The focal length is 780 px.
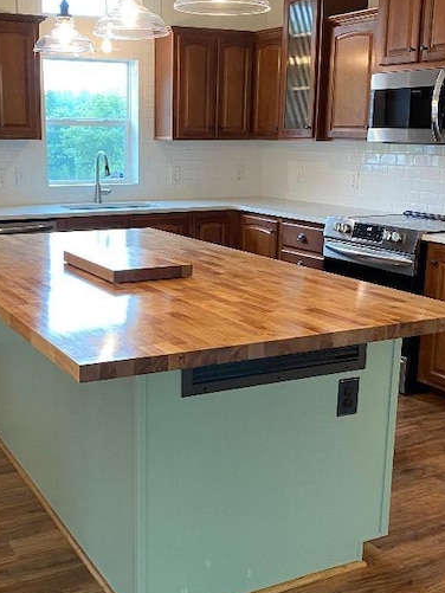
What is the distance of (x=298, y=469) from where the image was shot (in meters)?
2.41

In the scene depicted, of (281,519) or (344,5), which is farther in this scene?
(344,5)

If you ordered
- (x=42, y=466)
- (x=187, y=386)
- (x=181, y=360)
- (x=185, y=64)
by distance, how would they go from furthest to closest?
(x=185, y=64) → (x=42, y=466) → (x=187, y=386) → (x=181, y=360)

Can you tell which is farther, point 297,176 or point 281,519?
point 297,176

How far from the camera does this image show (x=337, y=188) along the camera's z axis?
19.1 feet

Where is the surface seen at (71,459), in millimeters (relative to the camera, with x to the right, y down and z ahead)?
(-523, 567, 2652)

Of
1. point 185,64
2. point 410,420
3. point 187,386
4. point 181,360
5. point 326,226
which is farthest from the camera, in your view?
point 185,64

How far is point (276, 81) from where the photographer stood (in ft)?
19.7

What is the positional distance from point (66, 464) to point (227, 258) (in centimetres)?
108

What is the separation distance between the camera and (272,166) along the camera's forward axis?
260 inches

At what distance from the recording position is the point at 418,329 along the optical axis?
2156mm

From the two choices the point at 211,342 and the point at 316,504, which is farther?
the point at 316,504

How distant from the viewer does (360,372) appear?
2.45 m

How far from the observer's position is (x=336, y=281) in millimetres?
2785

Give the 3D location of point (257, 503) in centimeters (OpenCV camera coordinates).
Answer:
(10, 63, 235)

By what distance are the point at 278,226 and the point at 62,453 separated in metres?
3.07

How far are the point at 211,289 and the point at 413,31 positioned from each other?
263cm

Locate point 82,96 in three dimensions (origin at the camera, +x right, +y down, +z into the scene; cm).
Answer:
(-108, -154, 594)

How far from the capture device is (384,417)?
2539 mm

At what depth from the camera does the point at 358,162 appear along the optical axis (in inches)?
220

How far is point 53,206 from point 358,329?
3913 millimetres

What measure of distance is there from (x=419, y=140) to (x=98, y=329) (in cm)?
298

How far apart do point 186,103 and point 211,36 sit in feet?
1.77
